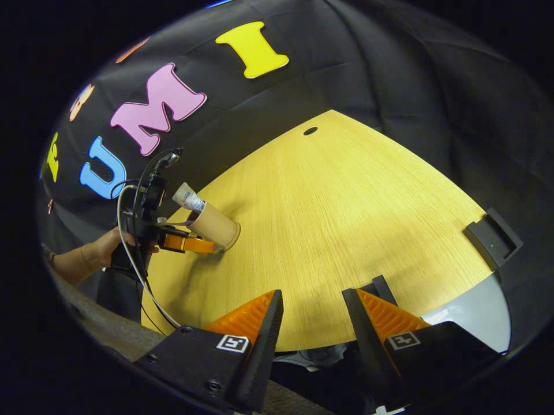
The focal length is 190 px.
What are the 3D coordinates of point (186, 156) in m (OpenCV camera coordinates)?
(-0.396, -0.246, 0.704)

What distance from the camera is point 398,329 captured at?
6.4cm

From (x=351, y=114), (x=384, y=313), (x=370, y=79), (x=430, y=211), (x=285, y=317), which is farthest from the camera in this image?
(x=351, y=114)

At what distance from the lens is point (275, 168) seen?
0.541 metres

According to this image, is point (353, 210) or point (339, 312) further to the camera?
point (353, 210)

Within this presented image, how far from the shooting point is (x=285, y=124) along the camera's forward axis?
2.243 ft

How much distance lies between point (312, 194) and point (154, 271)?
0.822m

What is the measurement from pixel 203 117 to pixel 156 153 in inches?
10.73

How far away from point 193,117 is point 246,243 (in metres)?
0.569

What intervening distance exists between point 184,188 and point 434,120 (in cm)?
76.5

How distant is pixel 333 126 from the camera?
51.9 centimetres

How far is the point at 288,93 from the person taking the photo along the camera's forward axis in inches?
22.47

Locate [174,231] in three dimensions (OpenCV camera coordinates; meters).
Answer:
(-0.201, 0.051, 0.317)

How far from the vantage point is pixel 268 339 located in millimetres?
79

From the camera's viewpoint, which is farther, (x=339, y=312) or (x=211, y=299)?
(x=211, y=299)

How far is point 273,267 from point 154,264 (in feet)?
2.517

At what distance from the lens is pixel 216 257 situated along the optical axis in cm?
43.2

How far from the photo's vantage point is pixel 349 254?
0.765 feet

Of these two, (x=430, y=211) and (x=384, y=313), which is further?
(x=430, y=211)

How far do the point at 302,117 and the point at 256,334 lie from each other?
30.50 inches

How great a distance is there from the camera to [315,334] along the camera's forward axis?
182 mm

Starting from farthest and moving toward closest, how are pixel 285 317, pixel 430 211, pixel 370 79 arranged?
pixel 370 79, pixel 285 317, pixel 430 211

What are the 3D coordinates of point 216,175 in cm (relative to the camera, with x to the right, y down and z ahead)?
(-28.7, -16.9, 82.8)
